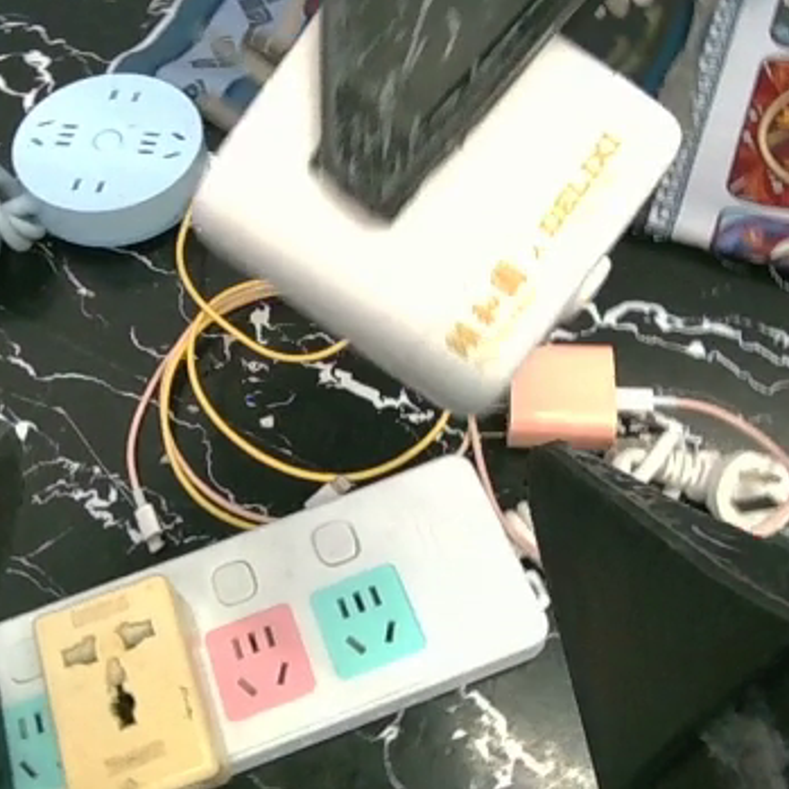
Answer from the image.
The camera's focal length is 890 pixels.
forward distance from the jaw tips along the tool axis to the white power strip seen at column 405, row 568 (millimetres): 69
